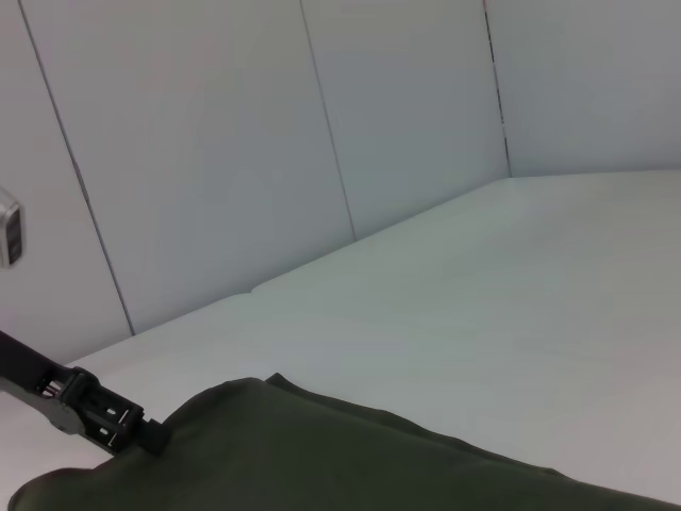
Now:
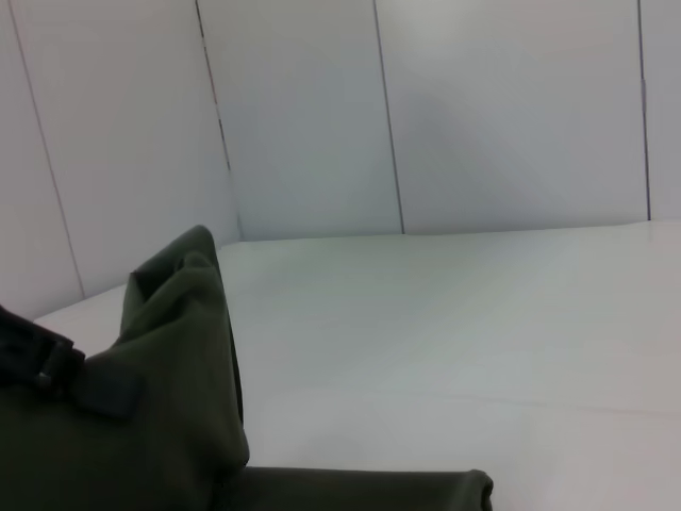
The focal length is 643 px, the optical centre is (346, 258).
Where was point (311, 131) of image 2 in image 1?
[600, 46]
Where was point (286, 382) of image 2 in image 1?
[602, 360]
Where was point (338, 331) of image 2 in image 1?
[658, 295]
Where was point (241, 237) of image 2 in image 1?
[509, 174]
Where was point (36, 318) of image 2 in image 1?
[315, 259]
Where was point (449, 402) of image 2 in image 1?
out of view
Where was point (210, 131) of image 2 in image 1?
[478, 57]
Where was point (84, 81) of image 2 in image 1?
[355, 16]
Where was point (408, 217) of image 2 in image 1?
out of view
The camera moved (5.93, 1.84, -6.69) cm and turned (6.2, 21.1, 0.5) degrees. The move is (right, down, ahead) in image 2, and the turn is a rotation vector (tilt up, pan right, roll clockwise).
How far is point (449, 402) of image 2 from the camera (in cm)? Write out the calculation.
In image 1: out of view, so can't triangulate
Depth by eye ≈ 48.7 cm
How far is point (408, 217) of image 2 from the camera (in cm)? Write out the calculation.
In image 1: out of view, so can't triangulate
Depth by eye ≈ 112.4 cm
